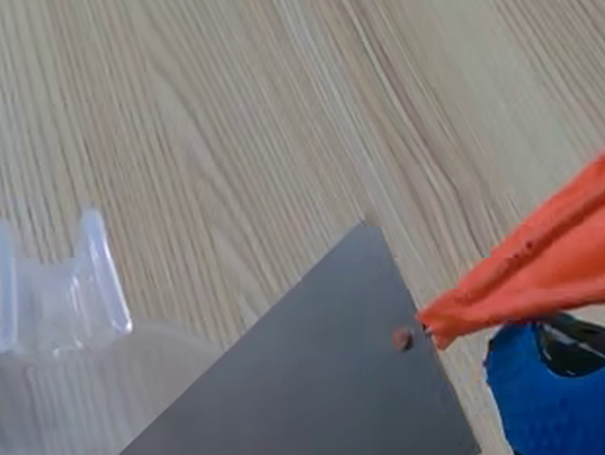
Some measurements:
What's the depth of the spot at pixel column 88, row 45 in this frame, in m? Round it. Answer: Roughly 0.33 metres from the viewpoint.
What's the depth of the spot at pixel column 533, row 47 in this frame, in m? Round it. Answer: Roughly 0.39 metres from the viewpoint.
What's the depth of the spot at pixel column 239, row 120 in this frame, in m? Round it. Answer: Roughly 0.32 metres from the viewpoint.
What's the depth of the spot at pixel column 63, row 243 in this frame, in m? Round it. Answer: Roughly 0.28 metres from the viewpoint.
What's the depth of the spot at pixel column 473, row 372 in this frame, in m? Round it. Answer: Roughly 0.28 metres from the viewpoint.
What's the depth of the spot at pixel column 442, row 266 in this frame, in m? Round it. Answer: Roughly 0.31 metres from the viewpoint.
